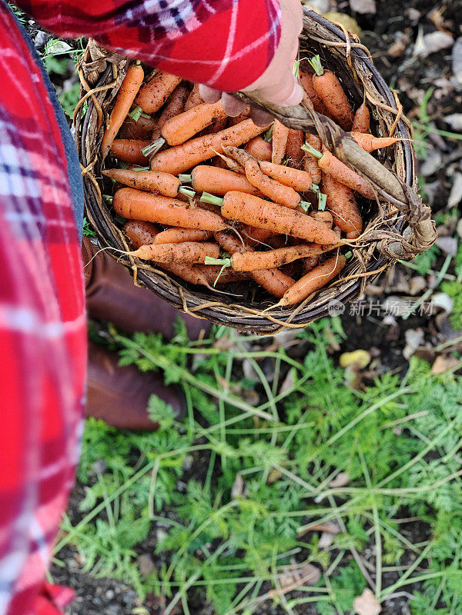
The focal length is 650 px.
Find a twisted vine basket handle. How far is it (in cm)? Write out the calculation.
Pixel: (367, 171)
Edges: (235, 92), (432, 243)
Apparent size = √((432 - 235)² + (243 - 92)²) = 248 px
Real size ≈ 19.3 cm
Depth = focal length × real size / apparent size = 650 × 19.3 / 248 = 50.6 cm
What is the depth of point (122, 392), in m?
0.820
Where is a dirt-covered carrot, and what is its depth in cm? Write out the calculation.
Pixel: (272, 217)
Edges: (202, 195), (336, 238)
Apparent size = √((336 - 202)² + (238 - 195)²) = 141 px
Real size ≈ 13.9 cm
Depth = focal length × real size / apparent size = 650 × 13.9 / 141 = 64.1 cm
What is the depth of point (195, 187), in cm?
66.1
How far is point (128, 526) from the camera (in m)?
0.823
